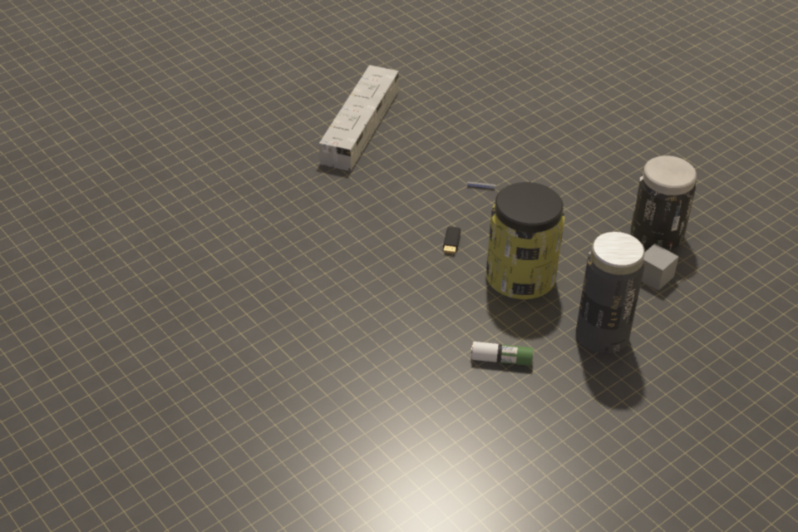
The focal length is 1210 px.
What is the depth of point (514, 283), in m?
1.466
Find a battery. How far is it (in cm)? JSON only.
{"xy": [502, 353], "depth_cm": 139.6}
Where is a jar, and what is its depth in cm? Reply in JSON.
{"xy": [663, 202], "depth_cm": 149.9}
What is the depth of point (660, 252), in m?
1.505
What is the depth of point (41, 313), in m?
1.457
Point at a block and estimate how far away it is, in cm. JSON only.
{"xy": [658, 267], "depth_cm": 148.5}
